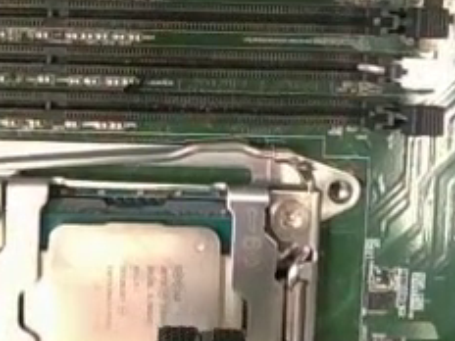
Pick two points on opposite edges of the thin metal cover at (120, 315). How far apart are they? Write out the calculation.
Real size ≈ 4.3 cm
Edges: (26, 315), (220, 315)
Size in pixels = 220 - 26 = 194 px
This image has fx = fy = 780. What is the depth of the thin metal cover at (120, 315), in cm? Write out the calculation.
Distance from the camera = focal length * real size / size in pixels = 780 * 4.3 / 194 = 17.3 cm
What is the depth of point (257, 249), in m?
0.173
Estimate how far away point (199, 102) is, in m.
0.176
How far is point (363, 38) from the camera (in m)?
0.174
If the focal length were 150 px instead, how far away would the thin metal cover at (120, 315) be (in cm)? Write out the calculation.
Distance from the camera = focal length * real size / size in pixels = 150 * 4.3 / 194 = 3.3 cm
